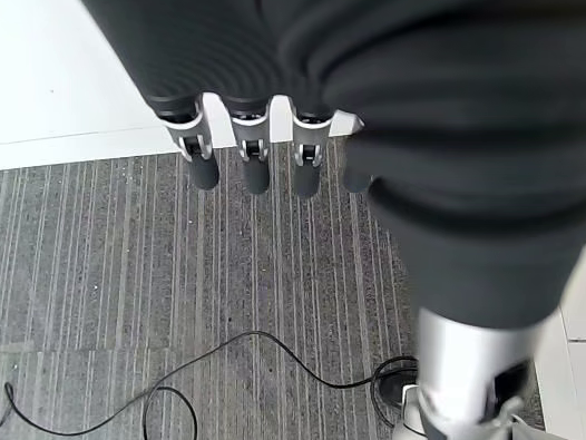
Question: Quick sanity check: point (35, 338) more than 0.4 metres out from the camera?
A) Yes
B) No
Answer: A

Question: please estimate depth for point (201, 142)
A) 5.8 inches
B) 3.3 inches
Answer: A

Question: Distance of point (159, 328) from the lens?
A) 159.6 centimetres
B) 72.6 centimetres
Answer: B

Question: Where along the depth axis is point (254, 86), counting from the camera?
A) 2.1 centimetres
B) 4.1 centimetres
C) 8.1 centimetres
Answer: C

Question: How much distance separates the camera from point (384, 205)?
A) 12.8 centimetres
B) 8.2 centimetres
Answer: B

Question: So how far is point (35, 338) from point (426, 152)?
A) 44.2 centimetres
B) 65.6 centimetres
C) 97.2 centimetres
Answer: C

